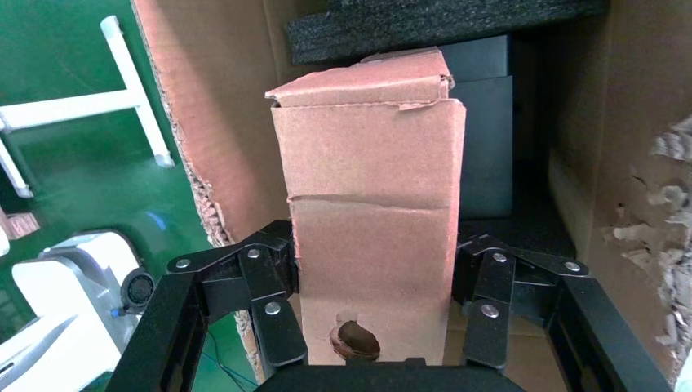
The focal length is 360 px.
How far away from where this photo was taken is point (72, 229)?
181.4 cm

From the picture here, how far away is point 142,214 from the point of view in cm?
159.5

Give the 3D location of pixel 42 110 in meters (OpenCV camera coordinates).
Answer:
(-0.869, -0.257, 1.006)

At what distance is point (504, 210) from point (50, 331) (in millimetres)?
1863

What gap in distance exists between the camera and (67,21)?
116.7 centimetres

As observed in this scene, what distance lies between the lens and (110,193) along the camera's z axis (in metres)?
1.598

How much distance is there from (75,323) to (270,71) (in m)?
1.731

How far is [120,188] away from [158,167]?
29.1 centimetres

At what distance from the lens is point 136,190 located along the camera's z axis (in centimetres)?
153.4

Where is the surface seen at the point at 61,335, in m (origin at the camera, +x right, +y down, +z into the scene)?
(-1.168, 0.552, 1.441)

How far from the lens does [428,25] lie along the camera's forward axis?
30.2 centimetres

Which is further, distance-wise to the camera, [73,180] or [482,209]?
[73,180]

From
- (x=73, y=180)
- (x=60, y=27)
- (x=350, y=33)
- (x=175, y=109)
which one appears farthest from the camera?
(x=73, y=180)

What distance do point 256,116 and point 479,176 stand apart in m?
0.264

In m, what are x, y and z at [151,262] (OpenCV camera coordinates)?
(-0.965, 0.307, 1.745)

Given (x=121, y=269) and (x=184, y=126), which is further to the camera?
(x=121, y=269)

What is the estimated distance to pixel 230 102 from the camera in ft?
0.953

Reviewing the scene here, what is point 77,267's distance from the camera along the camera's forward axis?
1.542m

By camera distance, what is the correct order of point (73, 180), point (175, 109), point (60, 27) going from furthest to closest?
1. point (73, 180)
2. point (60, 27)
3. point (175, 109)

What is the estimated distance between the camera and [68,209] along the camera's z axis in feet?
5.745

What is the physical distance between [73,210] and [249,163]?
1.918 m

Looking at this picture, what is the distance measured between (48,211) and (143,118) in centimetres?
100.5

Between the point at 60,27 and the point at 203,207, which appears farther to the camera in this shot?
the point at 60,27
